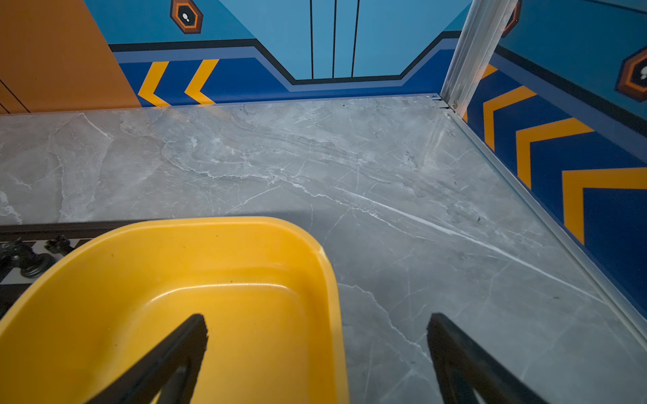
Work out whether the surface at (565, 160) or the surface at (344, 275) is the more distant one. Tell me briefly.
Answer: the surface at (565, 160)
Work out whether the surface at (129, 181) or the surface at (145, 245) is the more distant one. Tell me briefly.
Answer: the surface at (129, 181)
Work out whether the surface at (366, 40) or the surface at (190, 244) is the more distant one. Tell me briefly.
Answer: the surface at (366, 40)
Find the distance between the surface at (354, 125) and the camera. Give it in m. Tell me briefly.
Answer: 0.340 m from the camera.
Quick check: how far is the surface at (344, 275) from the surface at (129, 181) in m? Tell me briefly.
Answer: That's roughly 0.266 m.
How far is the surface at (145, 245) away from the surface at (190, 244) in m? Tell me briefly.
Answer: ~0.028 m
